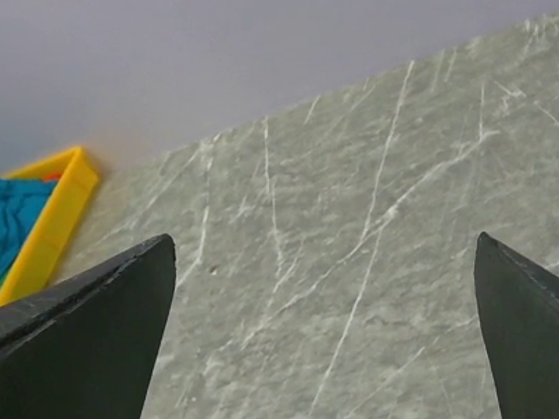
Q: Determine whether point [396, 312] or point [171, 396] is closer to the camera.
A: Point [396, 312]
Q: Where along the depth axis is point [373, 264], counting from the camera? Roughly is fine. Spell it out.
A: Five hundred sixty-two millimetres
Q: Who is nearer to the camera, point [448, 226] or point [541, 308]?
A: Point [541, 308]
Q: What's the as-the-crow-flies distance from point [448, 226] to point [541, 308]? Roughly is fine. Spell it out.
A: Four hundred sixty-three millimetres
